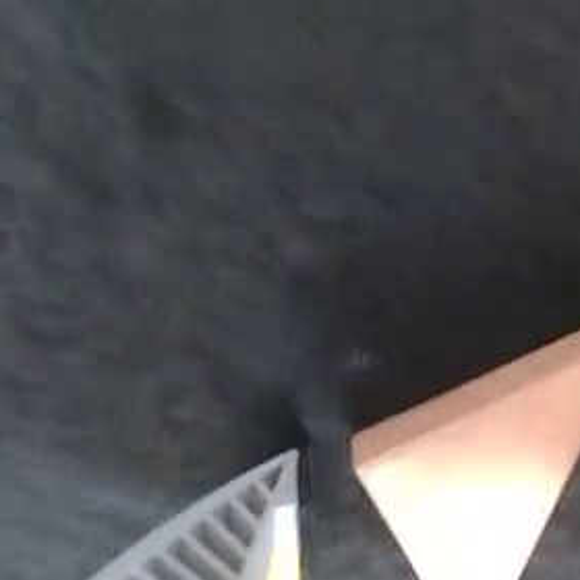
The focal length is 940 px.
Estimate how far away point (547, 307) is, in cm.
10.6
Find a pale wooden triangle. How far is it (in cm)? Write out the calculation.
Location: (487, 467)
Opposite edges: (393, 416), (559, 498)
Span in pixels = √((559 − 393)² + (498 − 416)²) = 185 px
True span ≈ 2.4 cm
Depth = focal length × true span ÷ span in pixels = 940 × 2.4 ÷ 185 = 12.2 cm
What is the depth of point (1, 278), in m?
0.100
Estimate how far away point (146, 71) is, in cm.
9.2
